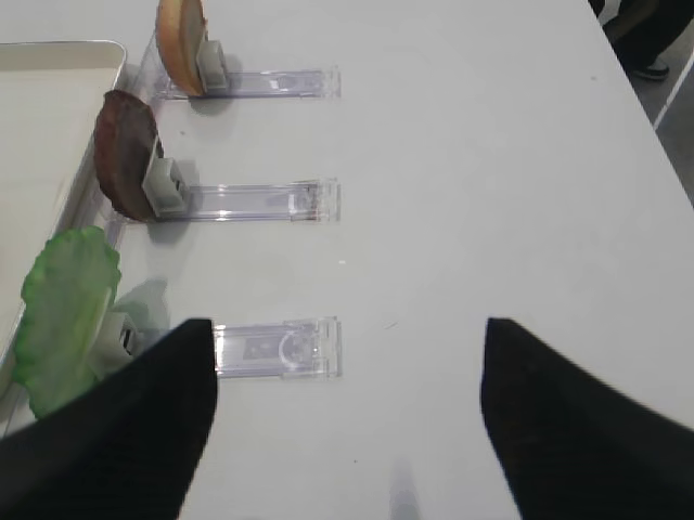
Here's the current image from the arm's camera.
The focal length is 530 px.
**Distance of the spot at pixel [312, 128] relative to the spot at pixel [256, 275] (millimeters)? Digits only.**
158

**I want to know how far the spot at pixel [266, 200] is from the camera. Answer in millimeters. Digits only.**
419

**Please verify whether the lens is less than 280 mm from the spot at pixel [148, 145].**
No

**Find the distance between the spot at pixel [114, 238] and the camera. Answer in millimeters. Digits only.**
400

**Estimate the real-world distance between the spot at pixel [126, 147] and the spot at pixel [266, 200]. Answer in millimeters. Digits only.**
110

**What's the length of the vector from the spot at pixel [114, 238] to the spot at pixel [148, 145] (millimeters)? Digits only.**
75

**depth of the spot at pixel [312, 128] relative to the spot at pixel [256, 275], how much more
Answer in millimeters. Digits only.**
90

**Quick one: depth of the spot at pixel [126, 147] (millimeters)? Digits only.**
351

